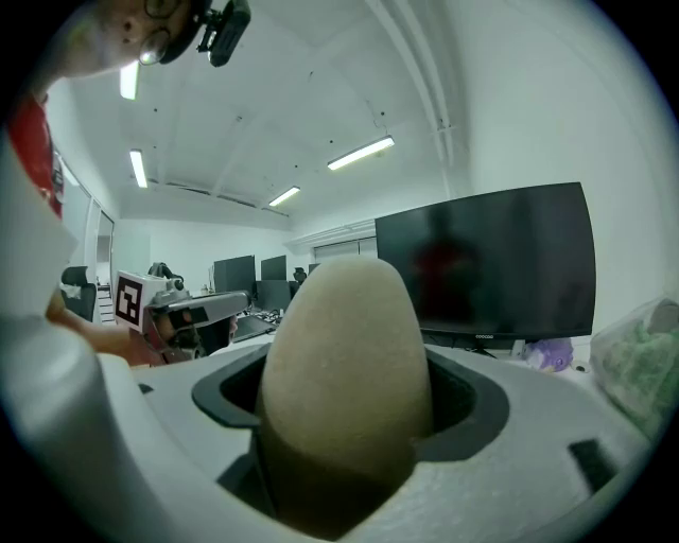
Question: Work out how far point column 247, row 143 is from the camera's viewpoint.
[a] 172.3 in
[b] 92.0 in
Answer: b

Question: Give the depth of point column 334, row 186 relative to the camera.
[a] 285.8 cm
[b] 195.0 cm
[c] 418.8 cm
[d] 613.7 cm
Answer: c

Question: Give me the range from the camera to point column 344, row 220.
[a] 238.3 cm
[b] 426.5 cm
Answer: b

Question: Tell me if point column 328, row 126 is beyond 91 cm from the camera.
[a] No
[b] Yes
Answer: b

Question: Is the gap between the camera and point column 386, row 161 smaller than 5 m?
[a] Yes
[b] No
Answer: a

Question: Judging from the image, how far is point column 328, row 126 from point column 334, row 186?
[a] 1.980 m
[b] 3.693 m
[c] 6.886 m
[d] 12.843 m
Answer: a

